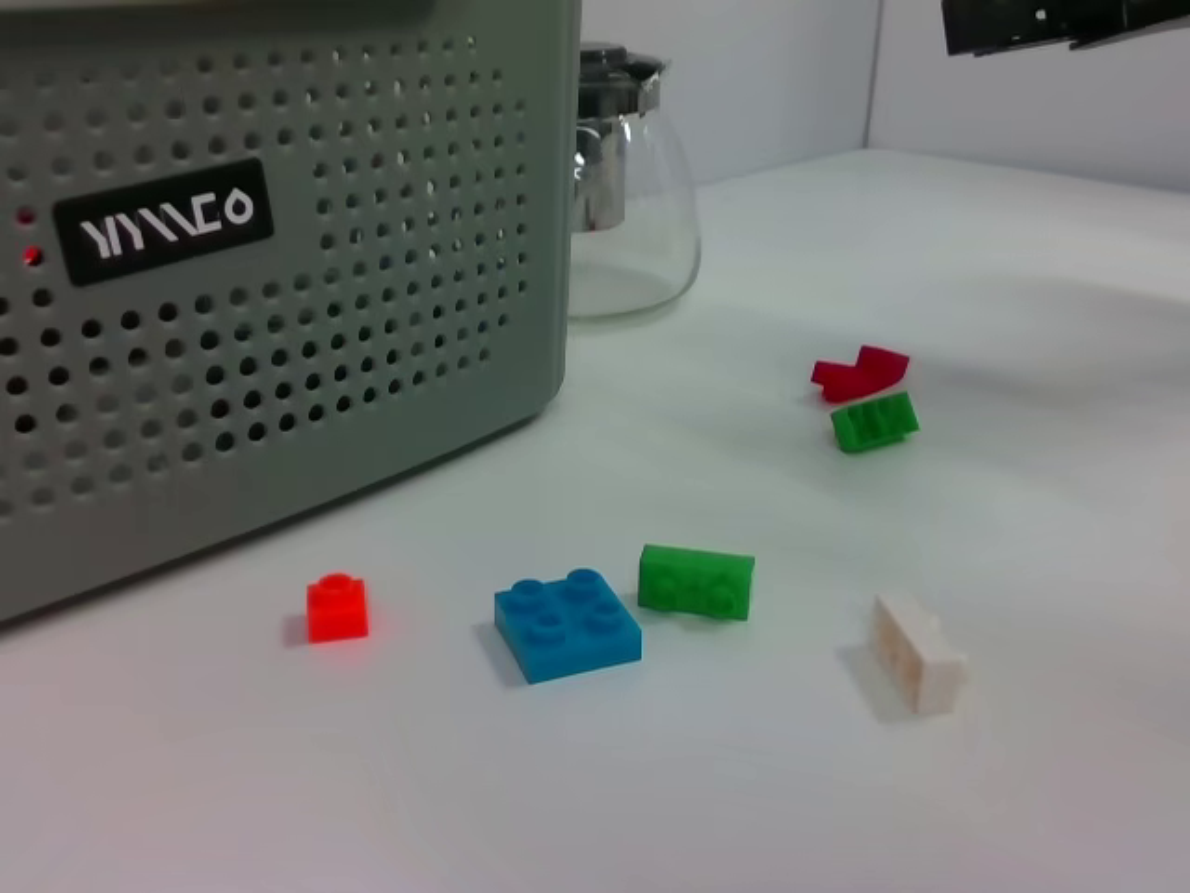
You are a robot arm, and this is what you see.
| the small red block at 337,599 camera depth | 31 centimeters |
